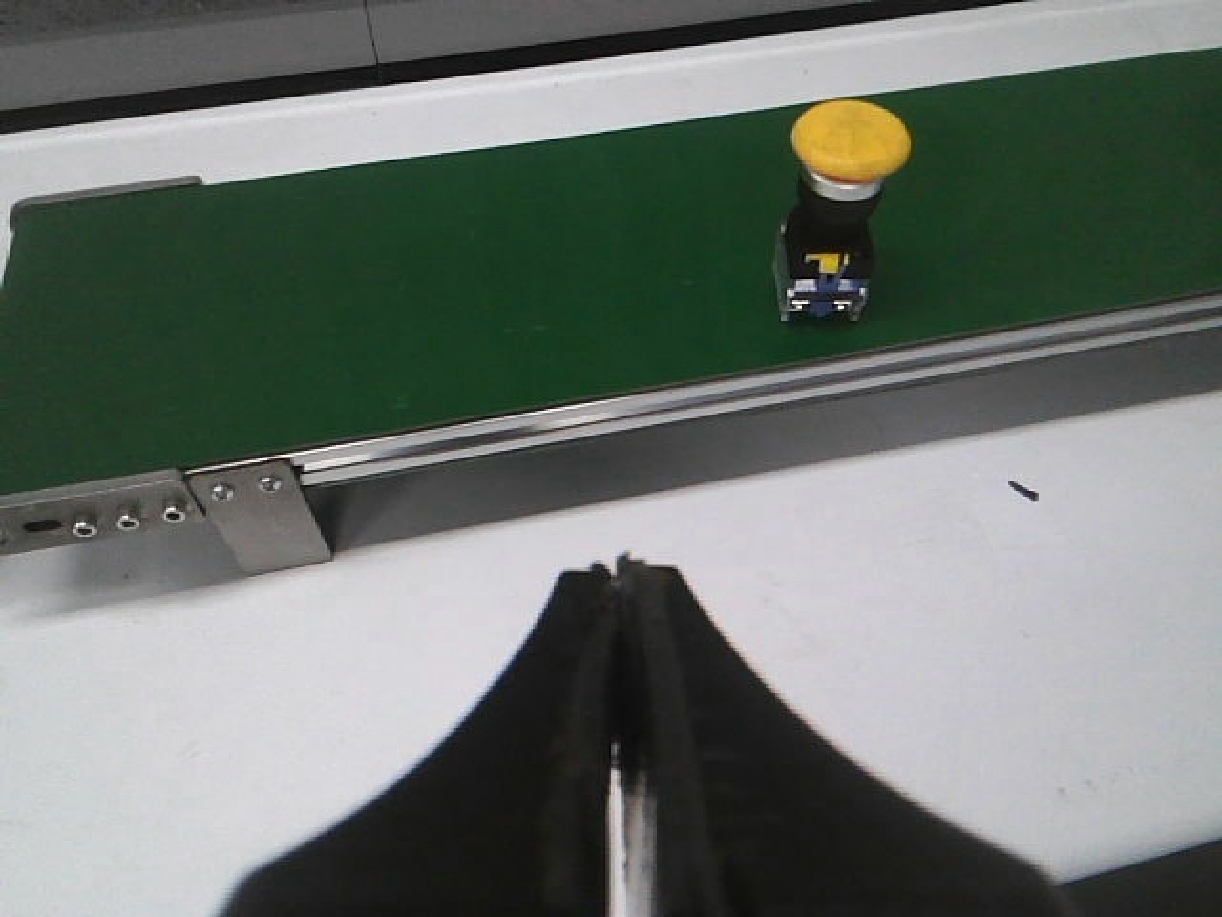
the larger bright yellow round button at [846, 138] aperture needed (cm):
3.8
